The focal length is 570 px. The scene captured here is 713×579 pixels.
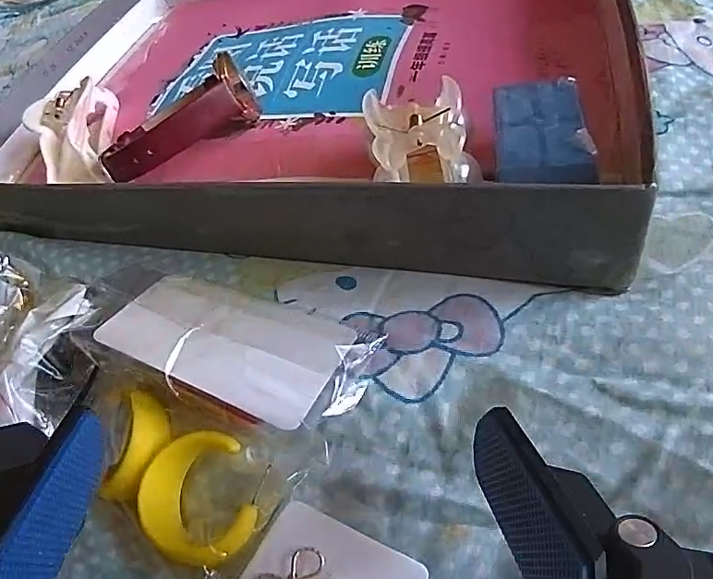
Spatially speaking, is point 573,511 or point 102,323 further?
point 102,323

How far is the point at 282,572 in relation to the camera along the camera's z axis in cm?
12.3

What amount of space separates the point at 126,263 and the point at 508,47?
0.186 metres

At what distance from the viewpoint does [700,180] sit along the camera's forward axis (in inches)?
6.56

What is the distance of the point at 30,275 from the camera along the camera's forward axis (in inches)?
8.28

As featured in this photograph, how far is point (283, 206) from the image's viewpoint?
6.34 inches

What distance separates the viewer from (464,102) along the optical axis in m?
0.210

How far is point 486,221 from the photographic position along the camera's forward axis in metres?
0.144

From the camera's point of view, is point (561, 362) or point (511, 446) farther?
point (561, 362)

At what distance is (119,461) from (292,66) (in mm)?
192

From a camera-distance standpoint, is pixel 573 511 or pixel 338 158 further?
pixel 338 158

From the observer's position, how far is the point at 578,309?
5.97 inches

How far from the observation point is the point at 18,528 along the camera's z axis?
2.77 inches

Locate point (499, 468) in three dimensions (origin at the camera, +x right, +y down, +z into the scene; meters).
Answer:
(0.029, 0.035, 0.107)

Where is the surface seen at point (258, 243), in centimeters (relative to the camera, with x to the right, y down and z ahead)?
(-3.2, -1.5, 18.1)

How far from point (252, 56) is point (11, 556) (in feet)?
0.852

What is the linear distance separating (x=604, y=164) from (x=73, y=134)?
0.216m

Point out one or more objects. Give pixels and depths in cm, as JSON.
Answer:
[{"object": "shallow box", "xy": [295, 225], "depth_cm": 16.8}, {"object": "blue case", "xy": [544, 128], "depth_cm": 15.8}]
